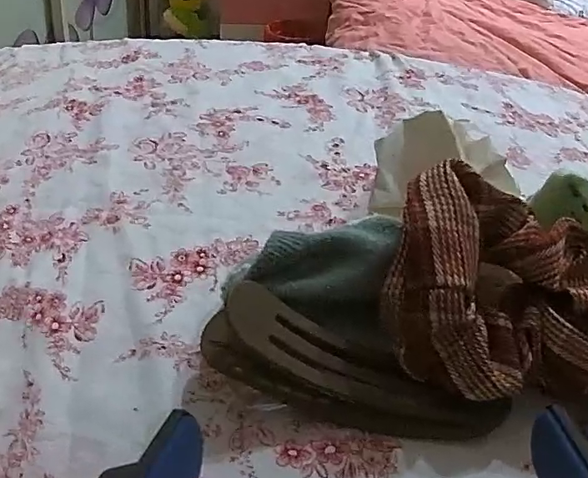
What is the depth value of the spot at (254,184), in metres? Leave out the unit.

0.264

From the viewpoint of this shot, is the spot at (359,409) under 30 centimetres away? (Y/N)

Y

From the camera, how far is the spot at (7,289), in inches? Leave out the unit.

7.9

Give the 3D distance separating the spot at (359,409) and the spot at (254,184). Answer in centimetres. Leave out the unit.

13.6

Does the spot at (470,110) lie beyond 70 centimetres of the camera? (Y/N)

N

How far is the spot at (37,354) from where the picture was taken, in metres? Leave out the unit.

0.177

